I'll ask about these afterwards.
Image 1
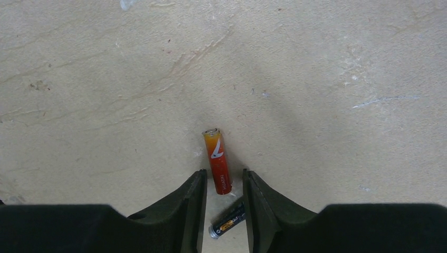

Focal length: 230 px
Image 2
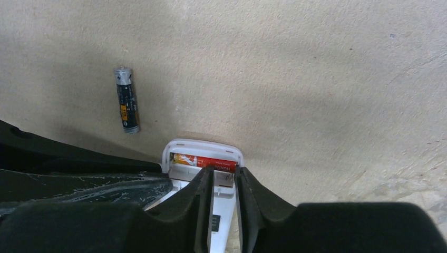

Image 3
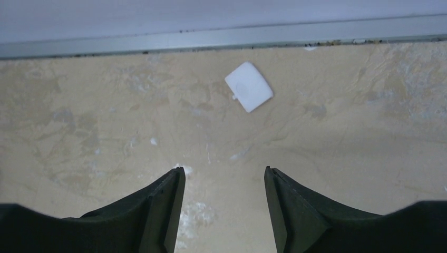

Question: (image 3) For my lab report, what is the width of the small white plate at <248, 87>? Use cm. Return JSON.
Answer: {"estimate_cm": 3.7}

